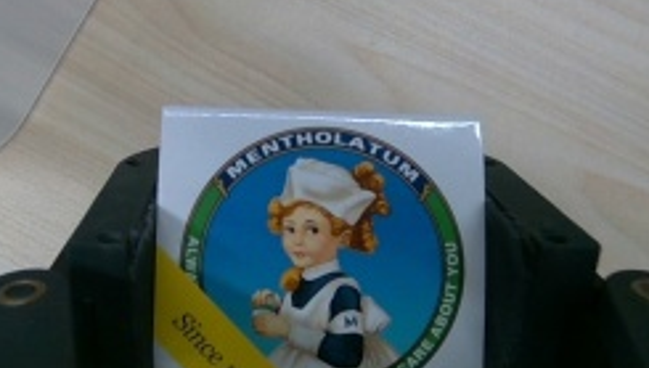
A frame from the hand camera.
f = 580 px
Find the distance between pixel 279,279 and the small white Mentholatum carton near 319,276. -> 0.5 cm
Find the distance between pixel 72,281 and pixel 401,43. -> 15.4 cm
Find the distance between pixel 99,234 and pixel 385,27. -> 15.0 cm
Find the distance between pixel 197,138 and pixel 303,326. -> 2.7 cm
